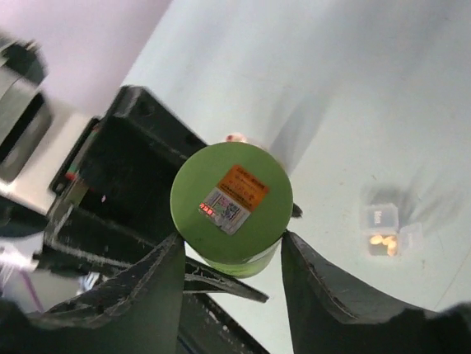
Q: how far are the fingertips from the orange label at pixel <245, 189> (centimetres)? Return JSON.
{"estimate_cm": 2.6}
